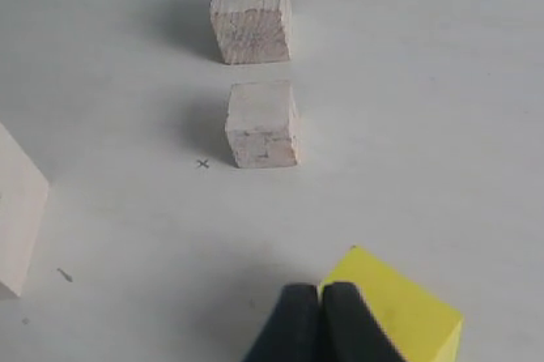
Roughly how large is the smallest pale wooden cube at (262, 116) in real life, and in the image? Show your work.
Real size ≈ 5.4 cm
Opposite edges: (262, 82), (262, 167)
Apparent size = 167 - 82 = 85 px
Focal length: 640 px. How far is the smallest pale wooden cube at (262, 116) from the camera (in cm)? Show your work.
Depth = focal length × real size / apparent size = 640 × 5.4 / 85 = 40.7 cm
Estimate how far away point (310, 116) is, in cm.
43.3
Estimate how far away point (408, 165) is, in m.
0.40
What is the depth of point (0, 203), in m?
0.37
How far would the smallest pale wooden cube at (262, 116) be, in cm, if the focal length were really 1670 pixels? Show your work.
Depth = focal length × real size / apparent size = 1670 × 5.4 / 85 = 106.1 cm
